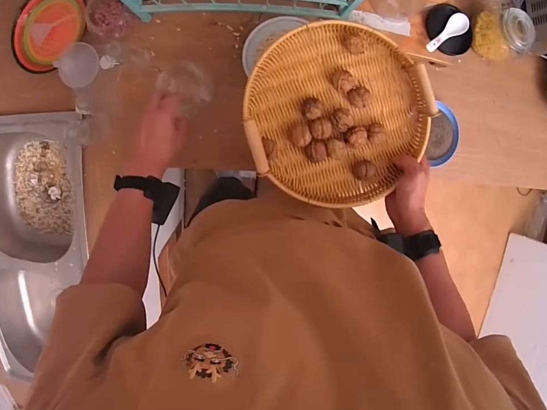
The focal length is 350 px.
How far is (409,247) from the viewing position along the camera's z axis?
0.47 metres

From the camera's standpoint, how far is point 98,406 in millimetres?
181

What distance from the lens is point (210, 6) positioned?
1.821 ft

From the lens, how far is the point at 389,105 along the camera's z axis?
1.623ft

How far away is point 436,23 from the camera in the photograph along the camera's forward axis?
0.59 m

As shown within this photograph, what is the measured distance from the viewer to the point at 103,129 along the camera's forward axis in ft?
2.14

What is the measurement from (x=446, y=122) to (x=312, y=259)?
52.4 centimetres

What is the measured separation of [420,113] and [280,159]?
233 millimetres

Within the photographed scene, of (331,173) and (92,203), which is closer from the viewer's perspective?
(331,173)

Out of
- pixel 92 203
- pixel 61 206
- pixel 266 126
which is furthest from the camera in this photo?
pixel 61 206

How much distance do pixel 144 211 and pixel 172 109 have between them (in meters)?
0.18

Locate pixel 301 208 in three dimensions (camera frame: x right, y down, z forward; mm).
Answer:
(43, 5, 539)

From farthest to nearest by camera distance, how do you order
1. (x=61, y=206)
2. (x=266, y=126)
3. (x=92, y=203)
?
(x=61, y=206) > (x=92, y=203) > (x=266, y=126)

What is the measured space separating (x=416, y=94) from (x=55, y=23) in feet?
2.42

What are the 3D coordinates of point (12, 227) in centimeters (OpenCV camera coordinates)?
(-73.2, 7.4, 78.1)

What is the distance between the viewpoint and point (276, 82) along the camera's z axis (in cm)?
49.4

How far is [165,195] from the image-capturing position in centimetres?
53.1

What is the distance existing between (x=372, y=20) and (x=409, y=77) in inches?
7.80

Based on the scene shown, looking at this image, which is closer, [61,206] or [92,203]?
[92,203]

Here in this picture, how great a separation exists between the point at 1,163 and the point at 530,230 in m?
2.63

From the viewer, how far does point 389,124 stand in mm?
502

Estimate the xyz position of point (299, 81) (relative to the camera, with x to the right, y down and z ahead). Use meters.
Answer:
(0.039, -0.183, 0.493)
